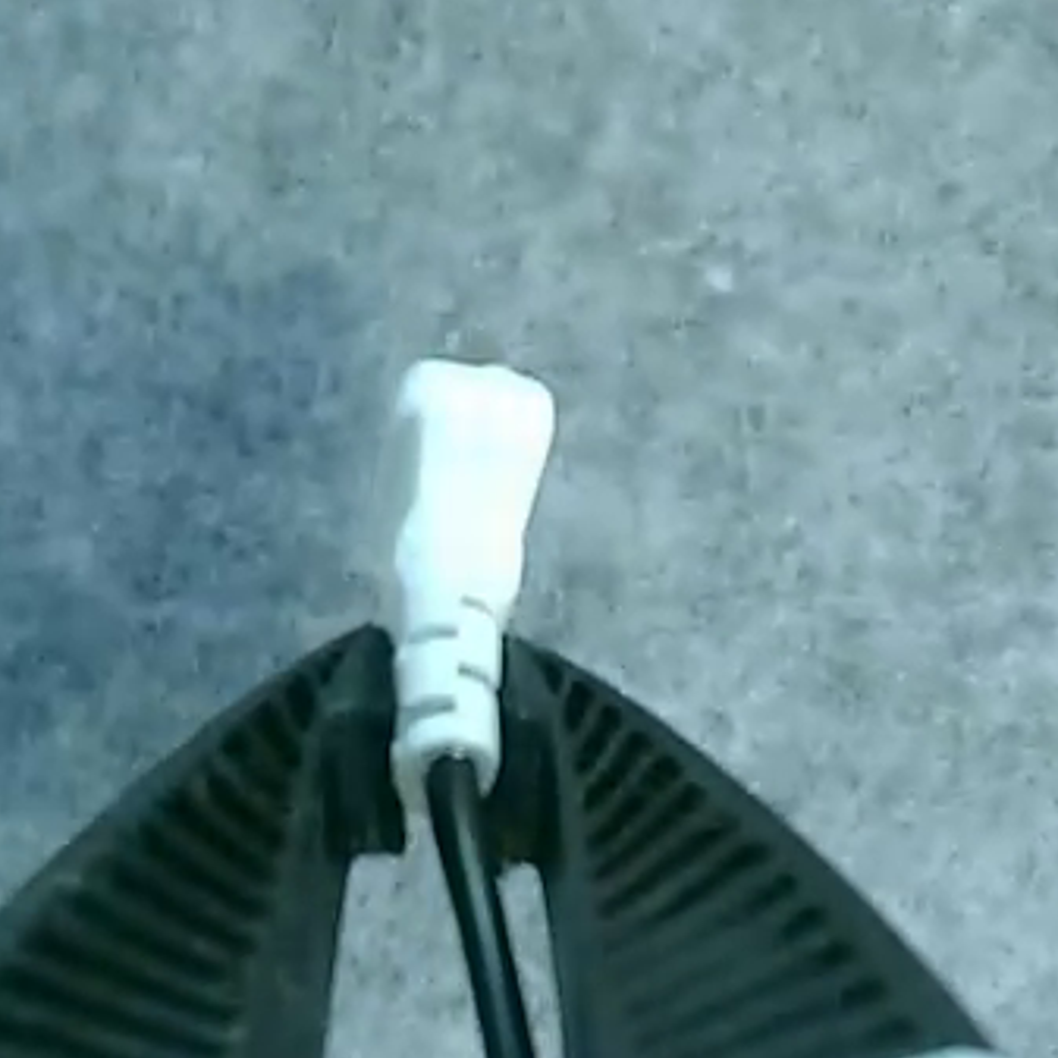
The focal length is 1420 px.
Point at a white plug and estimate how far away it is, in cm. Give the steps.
Pixel: (475, 425)
Endpoints: (411, 804), (482, 368)
Span in pixels = sqrt((482 - 411)^2 + (804 - 368)^2) = 442 px
Actual span: about 4.1 cm
Depth = focal length * actual span / span in pixels = 1420 * 4.1 / 442 = 13.2 cm
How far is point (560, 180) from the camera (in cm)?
19.4
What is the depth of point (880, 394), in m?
0.190
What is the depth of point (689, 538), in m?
0.185
